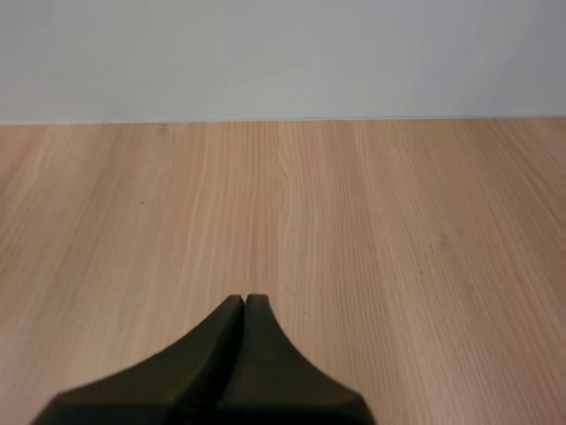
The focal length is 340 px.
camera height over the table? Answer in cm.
25.0 centimeters
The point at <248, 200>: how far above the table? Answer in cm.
0.0 centimeters
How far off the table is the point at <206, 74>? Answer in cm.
6.1 centimeters
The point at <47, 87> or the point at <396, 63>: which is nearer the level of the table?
the point at <47, 87>
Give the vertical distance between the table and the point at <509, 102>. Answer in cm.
2.2 centimeters
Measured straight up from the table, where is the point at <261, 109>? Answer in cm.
1.6 centimeters
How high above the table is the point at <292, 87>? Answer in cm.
4.4 centimeters
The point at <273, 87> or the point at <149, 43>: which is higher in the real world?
the point at <149, 43>
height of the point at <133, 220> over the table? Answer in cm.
0.0 centimeters
